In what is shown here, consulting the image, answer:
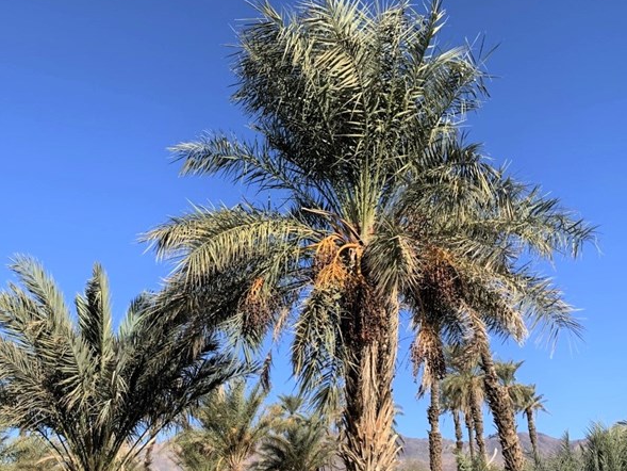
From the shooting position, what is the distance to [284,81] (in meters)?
10.2

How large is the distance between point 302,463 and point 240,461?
19.4ft

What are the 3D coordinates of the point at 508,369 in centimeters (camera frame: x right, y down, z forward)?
(1185, 812, 3814)

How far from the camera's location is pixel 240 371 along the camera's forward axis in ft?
49.8

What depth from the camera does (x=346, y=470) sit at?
9120 millimetres

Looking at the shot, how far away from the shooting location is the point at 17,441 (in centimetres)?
2449

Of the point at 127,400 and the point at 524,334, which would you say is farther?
the point at 127,400

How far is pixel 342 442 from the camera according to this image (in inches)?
362

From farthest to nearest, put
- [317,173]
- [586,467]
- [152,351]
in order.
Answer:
[152,351] → [317,173] → [586,467]

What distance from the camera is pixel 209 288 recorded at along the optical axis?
10.4 meters

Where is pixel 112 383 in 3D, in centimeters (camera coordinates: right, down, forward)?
(-433, 317, 1347)

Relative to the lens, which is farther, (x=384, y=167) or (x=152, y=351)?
(x=152, y=351)

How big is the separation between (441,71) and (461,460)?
5.82m

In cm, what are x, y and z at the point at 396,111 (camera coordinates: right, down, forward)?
(128, -192, 965)

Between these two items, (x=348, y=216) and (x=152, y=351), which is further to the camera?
(x=152, y=351)

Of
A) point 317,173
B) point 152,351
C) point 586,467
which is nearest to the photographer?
point 586,467

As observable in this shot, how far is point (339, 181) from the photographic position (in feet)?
33.9

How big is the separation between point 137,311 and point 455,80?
376 inches

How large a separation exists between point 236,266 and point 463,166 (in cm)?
394

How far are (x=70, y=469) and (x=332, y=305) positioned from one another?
9502 mm

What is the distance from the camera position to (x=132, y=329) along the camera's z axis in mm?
14748

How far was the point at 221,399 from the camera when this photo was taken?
83.8 ft

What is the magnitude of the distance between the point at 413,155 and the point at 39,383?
9856 millimetres
